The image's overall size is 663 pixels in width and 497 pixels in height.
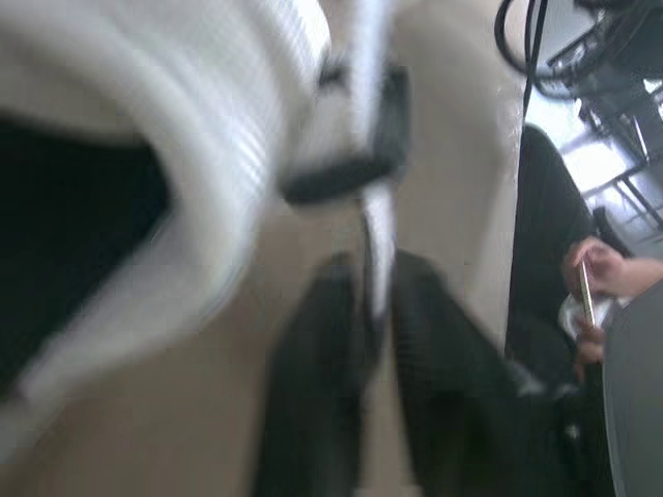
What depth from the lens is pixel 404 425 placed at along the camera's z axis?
0.228 feet

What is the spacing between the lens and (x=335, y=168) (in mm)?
67

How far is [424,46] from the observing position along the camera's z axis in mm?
278

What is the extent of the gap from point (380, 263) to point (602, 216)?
1016 millimetres

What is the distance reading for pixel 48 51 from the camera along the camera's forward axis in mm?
64

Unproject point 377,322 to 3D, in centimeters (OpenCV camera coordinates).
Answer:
(0.8, 1.4, 7.8)

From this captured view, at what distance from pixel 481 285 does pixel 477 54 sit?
0.212 meters

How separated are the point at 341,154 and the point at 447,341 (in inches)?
1.36

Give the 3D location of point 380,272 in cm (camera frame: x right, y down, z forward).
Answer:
(0.9, 0.5, 7.8)

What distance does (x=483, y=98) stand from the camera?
0.292m

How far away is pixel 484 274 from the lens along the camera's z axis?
0.200 metres

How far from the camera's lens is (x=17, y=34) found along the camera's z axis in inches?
2.52

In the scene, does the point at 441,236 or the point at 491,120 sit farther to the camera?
the point at 491,120

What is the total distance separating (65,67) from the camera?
66mm

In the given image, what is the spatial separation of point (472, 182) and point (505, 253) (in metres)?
0.047

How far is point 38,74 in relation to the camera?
0.070m

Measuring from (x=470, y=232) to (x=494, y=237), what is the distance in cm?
1.7

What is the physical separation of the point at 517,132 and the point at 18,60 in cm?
30.0

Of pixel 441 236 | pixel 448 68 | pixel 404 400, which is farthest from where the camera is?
pixel 448 68

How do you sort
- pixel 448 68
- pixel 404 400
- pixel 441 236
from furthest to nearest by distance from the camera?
pixel 448 68
pixel 441 236
pixel 404 400

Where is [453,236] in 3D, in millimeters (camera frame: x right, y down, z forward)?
(59, -6, 202)

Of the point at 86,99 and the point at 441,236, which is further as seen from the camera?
the point at 441,236

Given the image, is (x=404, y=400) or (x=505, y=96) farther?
(x=505, y=96)
